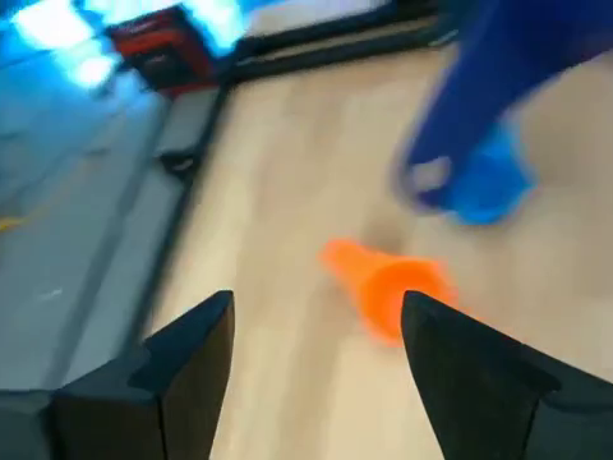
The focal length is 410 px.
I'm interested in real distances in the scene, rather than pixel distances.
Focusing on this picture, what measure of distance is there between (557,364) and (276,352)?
1.202ft

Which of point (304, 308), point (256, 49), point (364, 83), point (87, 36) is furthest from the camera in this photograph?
point (87, 36)

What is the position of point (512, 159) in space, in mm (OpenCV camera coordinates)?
(180, -62, 374)

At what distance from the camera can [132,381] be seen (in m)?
0.059

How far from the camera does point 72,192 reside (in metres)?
2.555

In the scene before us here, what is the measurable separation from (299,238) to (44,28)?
4690 millimetres

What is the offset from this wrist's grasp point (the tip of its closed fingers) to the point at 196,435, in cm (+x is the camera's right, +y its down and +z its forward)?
(-2.2, 1.7, -3.7)

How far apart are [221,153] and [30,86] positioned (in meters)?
4.041

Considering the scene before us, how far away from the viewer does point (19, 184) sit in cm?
287.9

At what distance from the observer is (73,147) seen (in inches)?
110.49

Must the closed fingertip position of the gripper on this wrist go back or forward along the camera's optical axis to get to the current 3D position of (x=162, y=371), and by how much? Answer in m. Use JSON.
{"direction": "back", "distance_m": 0.048}

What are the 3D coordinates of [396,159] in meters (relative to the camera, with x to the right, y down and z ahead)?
(0.098, -0.078, 0.462)

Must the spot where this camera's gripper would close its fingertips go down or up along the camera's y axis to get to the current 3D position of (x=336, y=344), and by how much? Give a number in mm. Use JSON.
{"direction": "down", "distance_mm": 89}

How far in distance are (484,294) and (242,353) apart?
0.241 m

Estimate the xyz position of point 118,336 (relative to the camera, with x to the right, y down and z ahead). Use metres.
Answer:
(-0.824, 0.466, 1.739)

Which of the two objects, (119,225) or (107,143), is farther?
(107,143)

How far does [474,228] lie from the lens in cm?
39.3

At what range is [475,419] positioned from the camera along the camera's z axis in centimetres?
7.5

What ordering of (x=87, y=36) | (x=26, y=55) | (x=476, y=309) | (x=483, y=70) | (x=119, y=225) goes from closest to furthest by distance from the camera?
(x=483, y=70), (x=476, y=309), (x=119, y=225), (x=87, y=36), (x=26, y=55)

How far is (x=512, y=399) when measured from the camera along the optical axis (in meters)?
0.065

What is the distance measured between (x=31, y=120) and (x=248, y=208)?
12.046 feet

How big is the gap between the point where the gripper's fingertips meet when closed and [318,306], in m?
0.315

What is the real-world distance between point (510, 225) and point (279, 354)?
0.814ft

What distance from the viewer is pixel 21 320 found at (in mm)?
2167

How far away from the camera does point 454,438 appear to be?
0.268 feet

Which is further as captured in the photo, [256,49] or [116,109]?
[116,109]

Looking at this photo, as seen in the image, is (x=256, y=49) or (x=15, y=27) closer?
(x=256, y=49)
